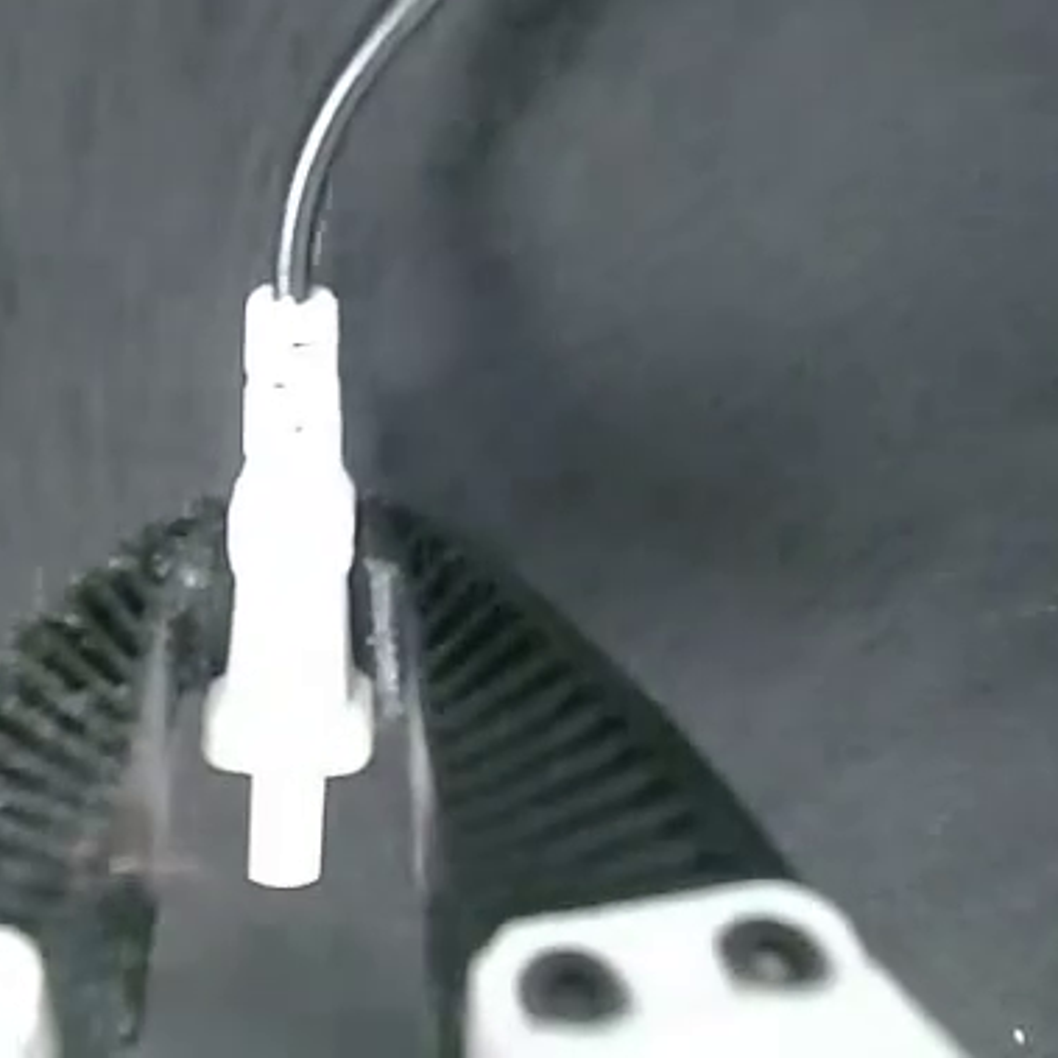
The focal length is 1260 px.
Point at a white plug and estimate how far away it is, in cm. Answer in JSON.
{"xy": [286, 716], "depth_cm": 11.6}
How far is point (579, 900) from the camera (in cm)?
8.1
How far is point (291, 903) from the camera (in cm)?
17.6
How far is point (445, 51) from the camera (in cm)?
12.0
